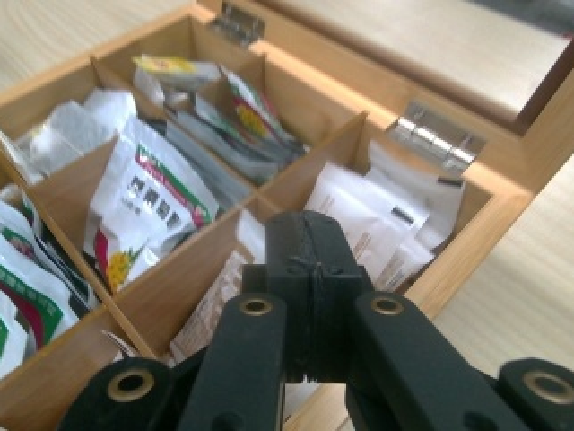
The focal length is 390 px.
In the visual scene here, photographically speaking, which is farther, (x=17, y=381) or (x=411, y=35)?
(x=411, y=35)

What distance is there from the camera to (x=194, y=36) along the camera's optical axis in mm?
248

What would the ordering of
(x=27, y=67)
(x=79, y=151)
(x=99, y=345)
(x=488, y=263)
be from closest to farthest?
1. (x=99, y=345)
2. (x=79, y=151)
3. (x=488, y=263)
4. (x=27, y=67)

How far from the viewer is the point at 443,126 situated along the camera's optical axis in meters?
0.178

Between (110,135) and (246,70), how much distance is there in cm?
8.1

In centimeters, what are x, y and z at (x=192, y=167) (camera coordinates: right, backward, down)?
(-4.3, -17.7, -2.2)

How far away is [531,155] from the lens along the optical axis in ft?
0.525

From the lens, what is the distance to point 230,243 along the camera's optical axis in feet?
0.540

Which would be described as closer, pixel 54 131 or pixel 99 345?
pixel 99 345

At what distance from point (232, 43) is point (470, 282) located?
0.194 metres

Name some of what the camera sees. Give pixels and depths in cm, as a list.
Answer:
- packets [144, 209]: 17.5 cm

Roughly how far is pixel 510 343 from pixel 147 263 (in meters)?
0.184

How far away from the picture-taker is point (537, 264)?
23.2 cm

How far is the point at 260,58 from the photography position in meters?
0.214

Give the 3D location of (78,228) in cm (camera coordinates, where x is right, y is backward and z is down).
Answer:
(-10.4, -18.7, 0.7)

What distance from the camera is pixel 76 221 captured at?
183 mm

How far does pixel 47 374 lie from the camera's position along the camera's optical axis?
0.415ft

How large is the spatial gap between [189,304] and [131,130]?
8.4 centimetres
